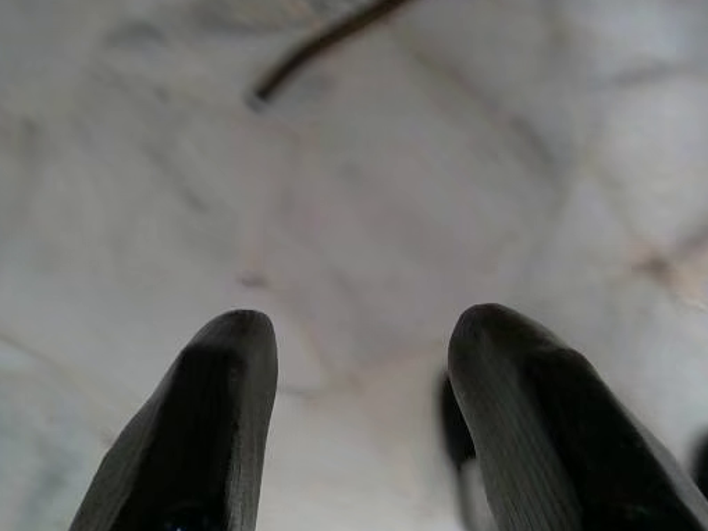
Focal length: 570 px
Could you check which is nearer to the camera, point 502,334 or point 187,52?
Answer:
Point 502,334.
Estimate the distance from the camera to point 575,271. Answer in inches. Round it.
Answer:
24 inches.
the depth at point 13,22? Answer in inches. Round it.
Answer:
32 inches.
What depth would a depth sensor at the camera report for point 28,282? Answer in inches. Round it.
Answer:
30 inches.
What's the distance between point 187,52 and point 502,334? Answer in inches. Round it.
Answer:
31 inches.
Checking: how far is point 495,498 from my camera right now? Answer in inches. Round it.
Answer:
3 inches.
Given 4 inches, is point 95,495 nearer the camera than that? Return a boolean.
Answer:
True
